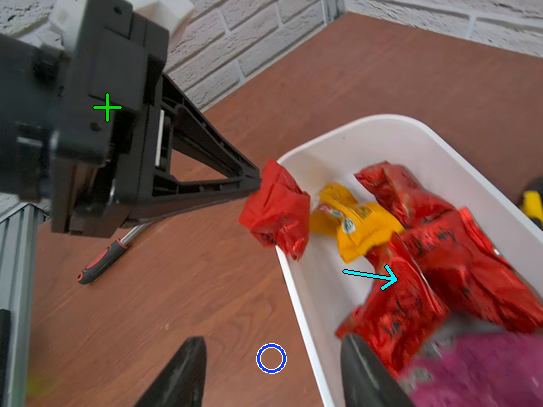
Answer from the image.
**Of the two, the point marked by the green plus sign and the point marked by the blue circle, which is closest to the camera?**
the point marked by the green plus sign

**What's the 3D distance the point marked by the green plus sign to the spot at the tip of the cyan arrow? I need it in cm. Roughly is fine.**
19 centimeters

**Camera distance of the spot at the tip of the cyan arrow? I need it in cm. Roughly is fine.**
19 centimeters

